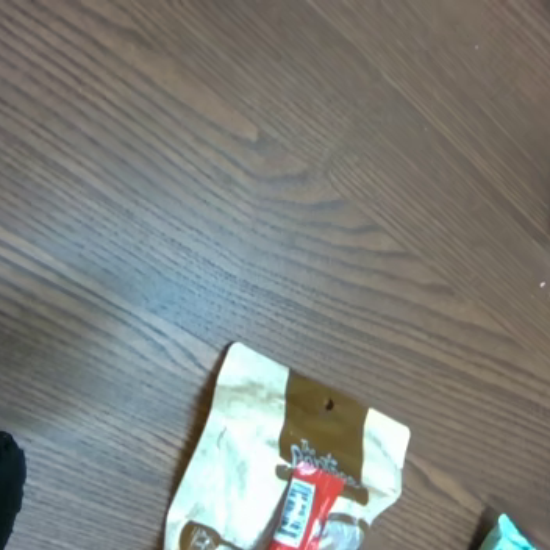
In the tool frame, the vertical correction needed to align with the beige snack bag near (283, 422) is 5 inches down.
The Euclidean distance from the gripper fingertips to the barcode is 8 inches.
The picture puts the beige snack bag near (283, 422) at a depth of 11 inches.
